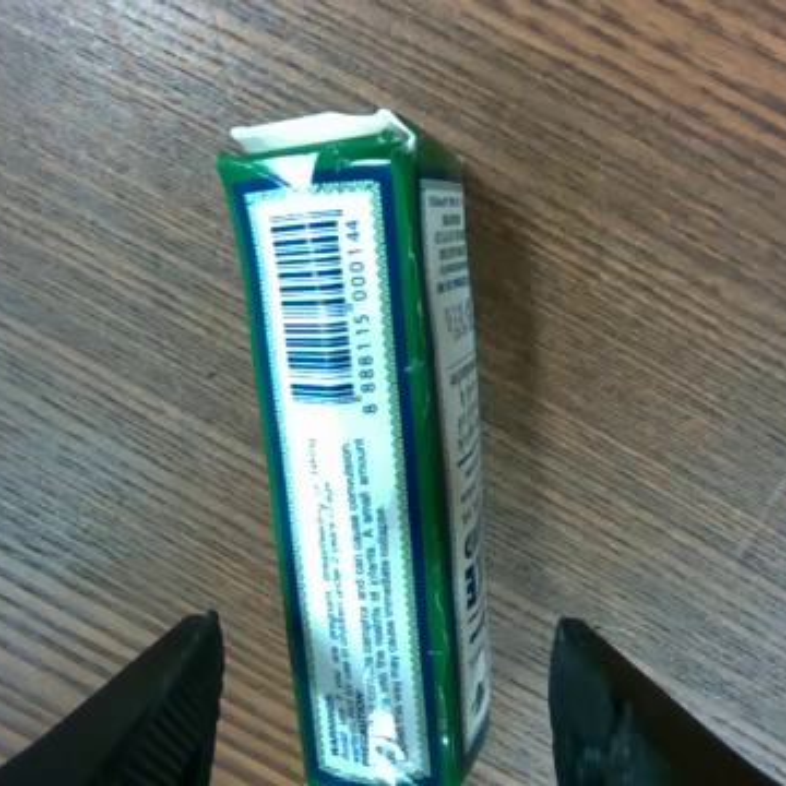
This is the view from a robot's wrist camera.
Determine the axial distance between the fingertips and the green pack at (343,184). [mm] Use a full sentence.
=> In the gripper's forward direction, the gap from the tips to the green pack at (343,184) measures 15 millimetres.
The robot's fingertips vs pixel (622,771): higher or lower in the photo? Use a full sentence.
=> The robot's fingertips are higher in the photo.
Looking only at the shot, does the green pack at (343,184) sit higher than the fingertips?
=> Yes.
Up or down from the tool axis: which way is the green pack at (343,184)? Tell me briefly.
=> Move up.
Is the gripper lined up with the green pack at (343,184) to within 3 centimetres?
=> no
